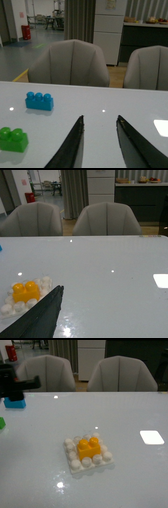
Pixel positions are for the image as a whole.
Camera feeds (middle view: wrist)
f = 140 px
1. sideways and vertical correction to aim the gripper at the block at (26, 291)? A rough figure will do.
22 cm left, 20 cm down.
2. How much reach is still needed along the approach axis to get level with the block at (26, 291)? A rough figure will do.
20 cm.
